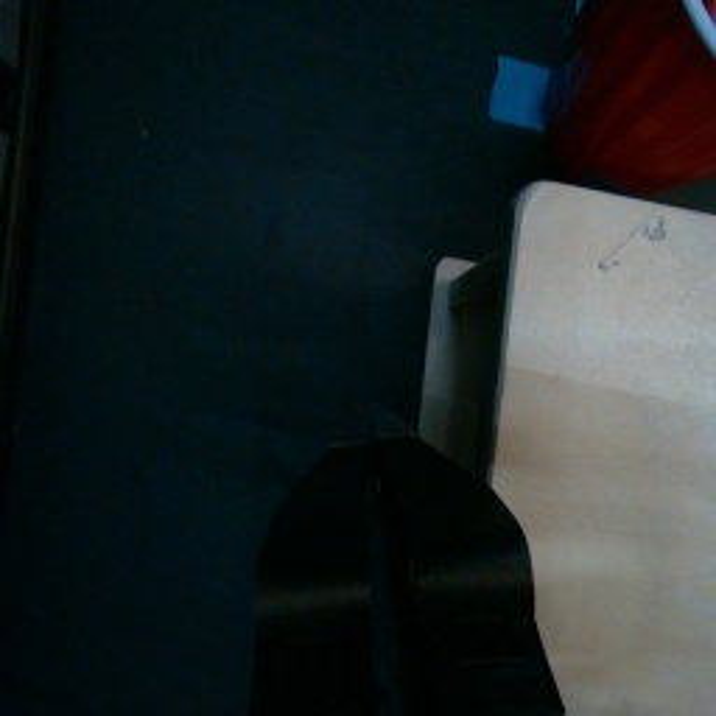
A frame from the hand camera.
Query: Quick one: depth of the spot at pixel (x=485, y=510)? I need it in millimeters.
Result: The camera is 81 millimeters from the spot at pixel (x=485, y=510).
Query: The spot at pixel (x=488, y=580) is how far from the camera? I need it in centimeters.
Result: Maybe 7.1 centimeters.
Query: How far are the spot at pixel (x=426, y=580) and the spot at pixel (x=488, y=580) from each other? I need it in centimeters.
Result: Around 1.0 centimeters, point to point.
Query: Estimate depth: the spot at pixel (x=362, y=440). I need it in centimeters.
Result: It's roughly 12.1 centimeters from the lens.
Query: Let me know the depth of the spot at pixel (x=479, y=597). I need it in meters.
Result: Approximately 0.071 meters.
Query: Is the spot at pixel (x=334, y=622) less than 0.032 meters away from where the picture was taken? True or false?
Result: False.
